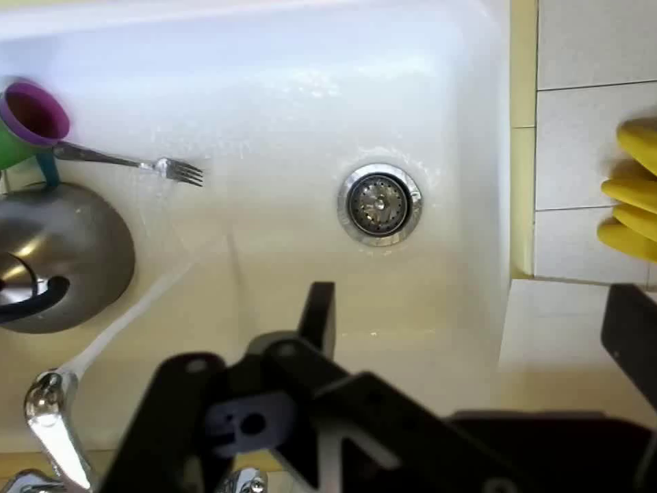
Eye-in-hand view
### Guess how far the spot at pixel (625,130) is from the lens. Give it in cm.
~41.0 cm

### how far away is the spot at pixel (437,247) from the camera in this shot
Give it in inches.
~26.2 in

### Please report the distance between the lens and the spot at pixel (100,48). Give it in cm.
~62.3 cm

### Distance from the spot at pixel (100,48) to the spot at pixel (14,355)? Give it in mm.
~453 mm

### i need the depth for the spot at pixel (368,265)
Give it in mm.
~687 mm

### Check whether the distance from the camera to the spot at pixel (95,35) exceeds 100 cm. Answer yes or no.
no

